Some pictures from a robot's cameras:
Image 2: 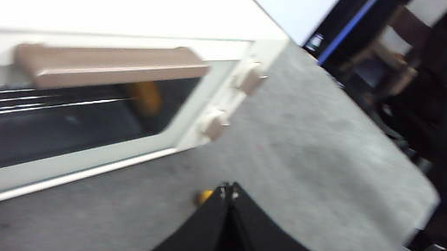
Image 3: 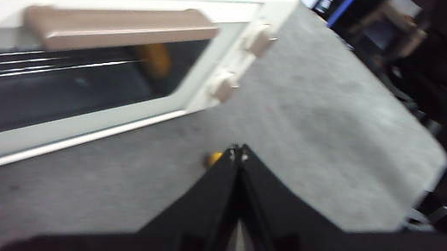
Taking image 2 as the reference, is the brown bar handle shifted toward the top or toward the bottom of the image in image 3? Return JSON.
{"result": "toward the top"}
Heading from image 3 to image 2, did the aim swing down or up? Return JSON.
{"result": "up"}
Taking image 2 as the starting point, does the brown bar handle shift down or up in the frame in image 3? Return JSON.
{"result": "up"}
